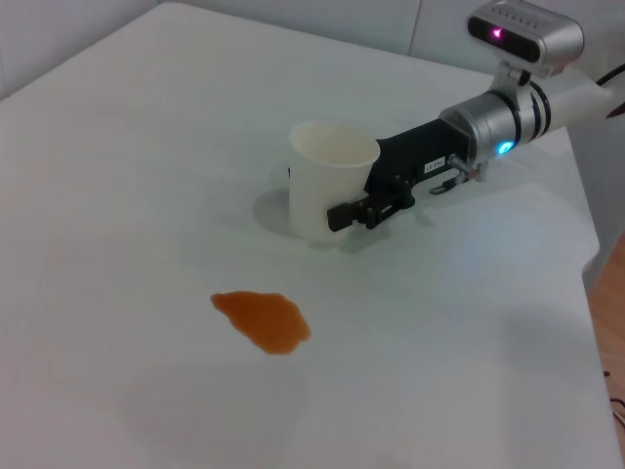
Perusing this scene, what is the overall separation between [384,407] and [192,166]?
29.3 cm

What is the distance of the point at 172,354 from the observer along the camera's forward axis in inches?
14.82

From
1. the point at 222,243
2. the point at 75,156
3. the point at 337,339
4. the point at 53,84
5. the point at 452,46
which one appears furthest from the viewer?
the point at 452,46

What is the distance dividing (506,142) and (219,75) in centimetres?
36.3

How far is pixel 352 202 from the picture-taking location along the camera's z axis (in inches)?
18.79

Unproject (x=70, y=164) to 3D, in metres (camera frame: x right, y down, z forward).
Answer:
(-0.205, -0.063, 0.524)

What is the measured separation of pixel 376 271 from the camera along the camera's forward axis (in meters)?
0.474

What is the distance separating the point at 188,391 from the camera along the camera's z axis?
0.356 m

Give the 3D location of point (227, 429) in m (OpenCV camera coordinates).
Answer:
(-0.045, 0.109, 0.340)

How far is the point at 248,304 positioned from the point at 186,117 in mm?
279

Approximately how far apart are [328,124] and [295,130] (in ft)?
0.106

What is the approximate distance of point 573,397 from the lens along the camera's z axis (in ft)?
1.320

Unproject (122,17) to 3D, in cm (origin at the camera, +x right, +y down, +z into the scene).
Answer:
(-24.5, -29.5, 80.4)

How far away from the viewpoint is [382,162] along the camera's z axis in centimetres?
48.2

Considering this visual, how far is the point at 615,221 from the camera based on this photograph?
944 mm

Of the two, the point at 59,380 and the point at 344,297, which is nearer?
the point at 59,380

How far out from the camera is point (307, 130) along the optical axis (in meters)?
0.481

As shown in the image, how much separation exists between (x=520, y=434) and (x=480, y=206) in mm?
259

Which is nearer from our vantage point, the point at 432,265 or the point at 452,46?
the point at 432,265

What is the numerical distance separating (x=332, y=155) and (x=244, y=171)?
10.4 centimetres

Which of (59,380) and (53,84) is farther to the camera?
(53,84)

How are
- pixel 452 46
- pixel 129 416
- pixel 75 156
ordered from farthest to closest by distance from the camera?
pixel 452 46 → pixel 75 156 → pixel 129 416

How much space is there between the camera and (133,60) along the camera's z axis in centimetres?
71.6
